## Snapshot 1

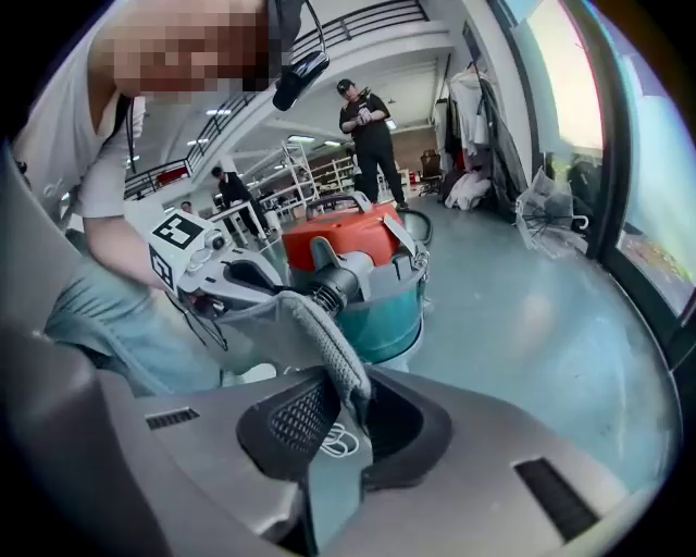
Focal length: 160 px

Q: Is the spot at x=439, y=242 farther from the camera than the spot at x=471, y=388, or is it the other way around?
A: The spot at x=439, y=242
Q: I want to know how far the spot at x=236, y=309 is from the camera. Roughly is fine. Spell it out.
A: Eighteen centimetres
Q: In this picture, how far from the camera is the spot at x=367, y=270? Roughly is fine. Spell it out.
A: Twenty-seven centimetres
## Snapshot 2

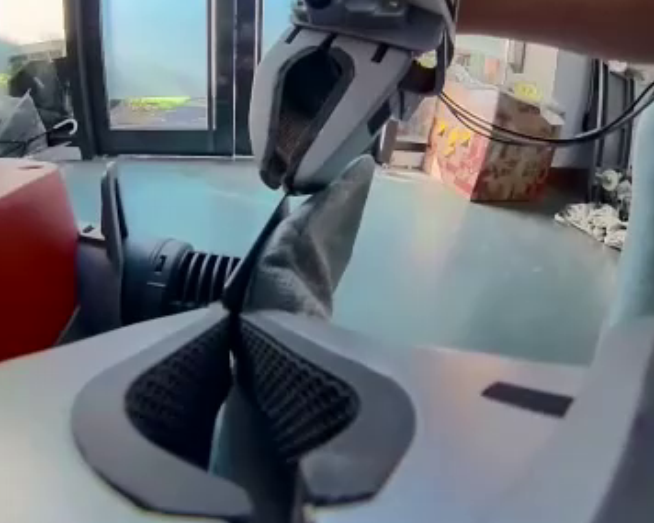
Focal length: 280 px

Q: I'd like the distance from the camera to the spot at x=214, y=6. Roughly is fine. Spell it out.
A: Eighty-one centimetres
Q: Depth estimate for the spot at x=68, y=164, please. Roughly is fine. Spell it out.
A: Ninety-seven centimetres
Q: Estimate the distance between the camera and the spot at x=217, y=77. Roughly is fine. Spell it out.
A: One hundred four centimetres
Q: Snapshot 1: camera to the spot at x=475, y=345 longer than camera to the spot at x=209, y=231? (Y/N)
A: Y
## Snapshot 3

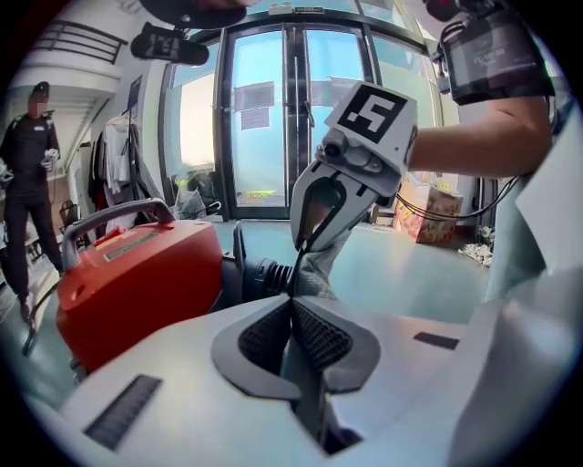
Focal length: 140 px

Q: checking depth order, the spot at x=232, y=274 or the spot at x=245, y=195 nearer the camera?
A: The spot at x=232, y=274
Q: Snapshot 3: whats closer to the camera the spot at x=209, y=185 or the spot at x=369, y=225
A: The spot at x=369, y=225
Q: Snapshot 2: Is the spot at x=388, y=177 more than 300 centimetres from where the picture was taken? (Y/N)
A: N
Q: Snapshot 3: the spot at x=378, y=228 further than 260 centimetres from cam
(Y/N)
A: N
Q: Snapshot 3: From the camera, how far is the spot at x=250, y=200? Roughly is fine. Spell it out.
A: One hundred forty-seven centimetres
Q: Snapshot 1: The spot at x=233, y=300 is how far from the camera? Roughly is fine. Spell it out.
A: Seventeen centimetres
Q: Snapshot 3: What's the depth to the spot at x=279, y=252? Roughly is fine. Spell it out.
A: One hundred centimetres
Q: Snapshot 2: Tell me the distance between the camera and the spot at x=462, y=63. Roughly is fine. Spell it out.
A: One hundred fifteen centimetres
